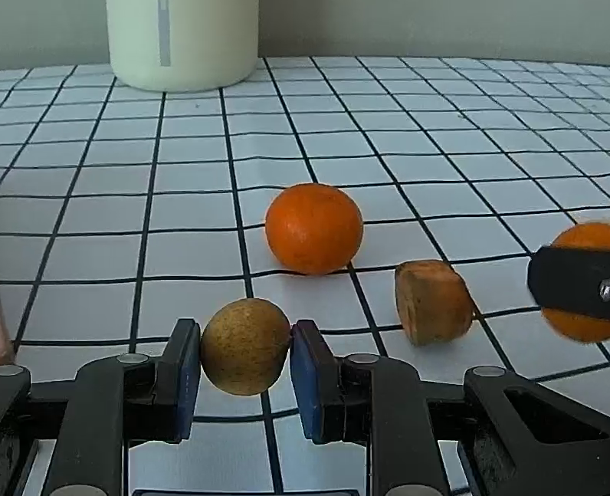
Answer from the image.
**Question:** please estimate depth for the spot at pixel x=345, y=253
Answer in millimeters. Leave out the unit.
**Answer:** 244

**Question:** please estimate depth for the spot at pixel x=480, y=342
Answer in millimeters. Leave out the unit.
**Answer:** 223

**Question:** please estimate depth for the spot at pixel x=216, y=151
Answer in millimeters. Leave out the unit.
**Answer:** 362

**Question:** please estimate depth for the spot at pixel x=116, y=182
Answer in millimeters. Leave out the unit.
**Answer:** 319

